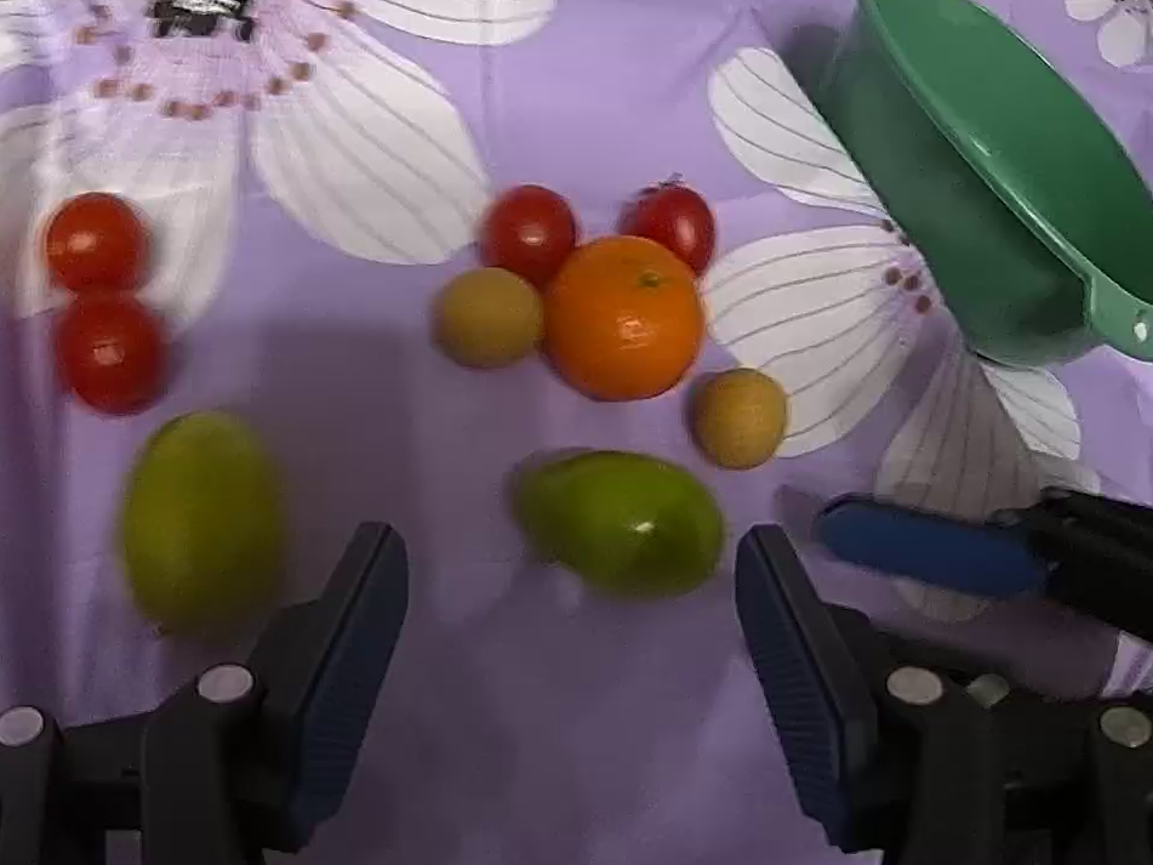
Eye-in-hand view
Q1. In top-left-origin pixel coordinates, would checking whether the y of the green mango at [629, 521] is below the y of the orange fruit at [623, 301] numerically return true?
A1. no

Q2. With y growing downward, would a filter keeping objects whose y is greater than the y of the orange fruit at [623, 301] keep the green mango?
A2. yes

